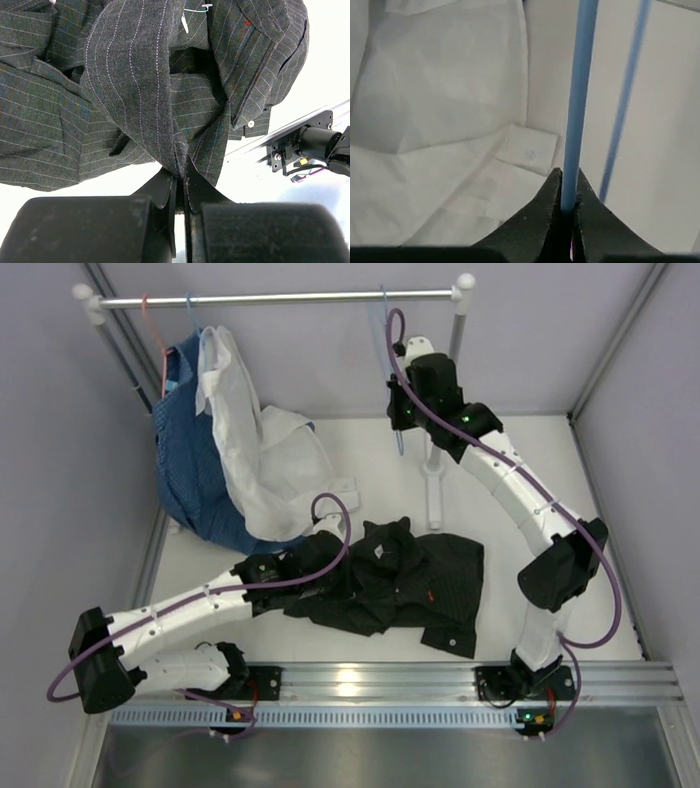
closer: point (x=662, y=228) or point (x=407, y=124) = point (x=662, y=228)
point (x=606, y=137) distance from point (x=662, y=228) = 12.3 centimeters
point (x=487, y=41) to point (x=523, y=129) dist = 12.8 centimeters
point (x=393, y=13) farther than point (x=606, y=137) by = 6.9 centimeters
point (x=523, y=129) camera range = 47.3 centimeters
